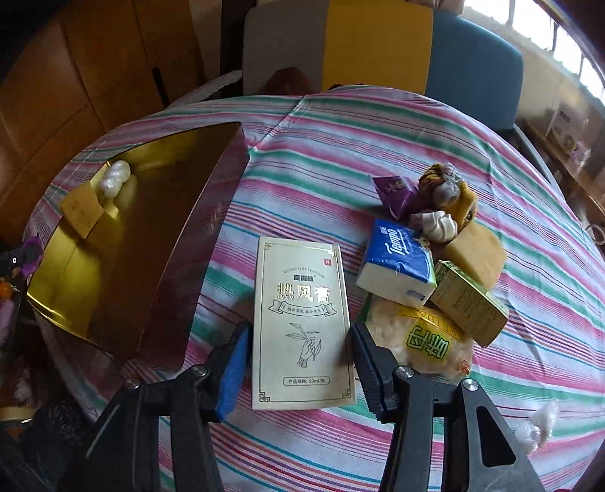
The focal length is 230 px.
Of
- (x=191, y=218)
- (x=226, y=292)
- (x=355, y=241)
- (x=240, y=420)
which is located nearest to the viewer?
(x=240, y=420)

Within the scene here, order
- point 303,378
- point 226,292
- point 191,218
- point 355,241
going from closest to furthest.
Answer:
point 303,378 → point 191,218 → point 226,292 → point 355,241

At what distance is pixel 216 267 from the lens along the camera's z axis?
0.628 feet

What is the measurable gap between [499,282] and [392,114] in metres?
0.294

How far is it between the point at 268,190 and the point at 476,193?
280mm

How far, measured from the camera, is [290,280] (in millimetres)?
127

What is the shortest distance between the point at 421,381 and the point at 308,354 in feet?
0.184

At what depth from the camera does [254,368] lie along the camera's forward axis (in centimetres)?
10.0

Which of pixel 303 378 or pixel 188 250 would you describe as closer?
pixel 303 378

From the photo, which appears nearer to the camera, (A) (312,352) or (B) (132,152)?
(A) (312,352)

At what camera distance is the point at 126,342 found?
0.521 ft

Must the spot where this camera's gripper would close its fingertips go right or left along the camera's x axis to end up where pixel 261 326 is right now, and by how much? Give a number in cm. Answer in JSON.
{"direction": "left", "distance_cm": 2.1}

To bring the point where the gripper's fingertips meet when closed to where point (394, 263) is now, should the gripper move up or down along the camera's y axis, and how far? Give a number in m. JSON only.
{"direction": "up", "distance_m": 0.037}

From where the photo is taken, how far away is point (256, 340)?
0.107 m

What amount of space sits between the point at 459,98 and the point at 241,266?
879 millimetres

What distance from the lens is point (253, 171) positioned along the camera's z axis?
26.4 cm

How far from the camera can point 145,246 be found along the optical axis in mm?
214

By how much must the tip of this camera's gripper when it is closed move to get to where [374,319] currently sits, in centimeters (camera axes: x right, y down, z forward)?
(4.8, 0.0, 1.7)

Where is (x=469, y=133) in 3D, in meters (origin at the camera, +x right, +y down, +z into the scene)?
(0.273, -0.212, 0.255)

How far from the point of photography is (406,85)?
55.9cm

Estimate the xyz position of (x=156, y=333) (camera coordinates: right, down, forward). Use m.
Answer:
(-0.090, 0.043, 0.121)

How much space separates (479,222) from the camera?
8.62 inches

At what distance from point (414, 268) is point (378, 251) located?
0.027 m

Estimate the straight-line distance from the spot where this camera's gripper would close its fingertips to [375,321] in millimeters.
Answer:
51

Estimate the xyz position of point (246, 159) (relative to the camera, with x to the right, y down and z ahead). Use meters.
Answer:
(-0.067, -0.129, 0.259)

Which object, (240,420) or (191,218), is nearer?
(240,420)

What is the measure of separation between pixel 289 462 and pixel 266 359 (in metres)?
0.088
